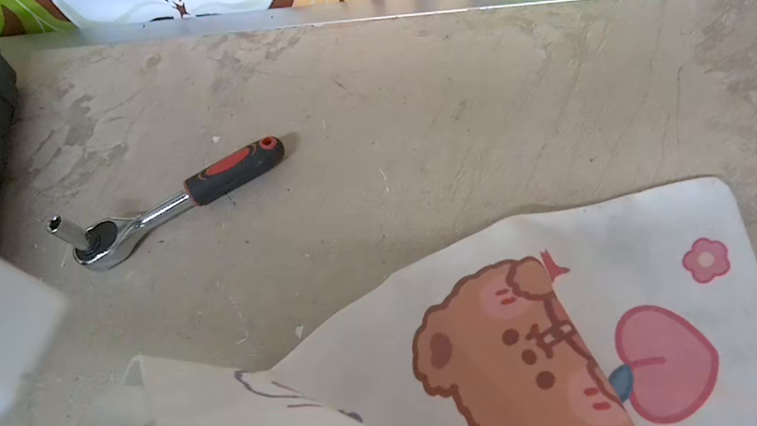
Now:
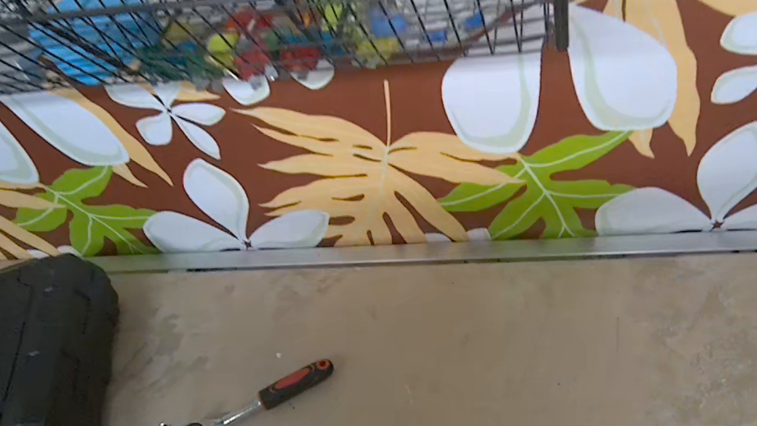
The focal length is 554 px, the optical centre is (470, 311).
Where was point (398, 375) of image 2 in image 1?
[370, 157]
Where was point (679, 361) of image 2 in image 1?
out of view
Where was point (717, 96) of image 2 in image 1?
out of view
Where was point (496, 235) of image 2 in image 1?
out of view
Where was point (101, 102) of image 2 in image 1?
out of view
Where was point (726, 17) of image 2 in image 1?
out of view
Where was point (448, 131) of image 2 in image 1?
out of view
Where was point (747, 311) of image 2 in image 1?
out of view
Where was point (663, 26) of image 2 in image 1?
out of view
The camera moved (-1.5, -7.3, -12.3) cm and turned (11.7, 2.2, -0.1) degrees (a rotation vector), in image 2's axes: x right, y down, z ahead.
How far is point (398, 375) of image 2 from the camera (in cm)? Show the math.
Match in image 1: (370, 157)
Lens distortion: small, but non-square pixels can throw off triangulation
Estimated depth ≈ 49.3 cm
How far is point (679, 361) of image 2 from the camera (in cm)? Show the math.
Match in image 1: out of view, so can't triangulate
Estimated depth ≈ 46.0 cm
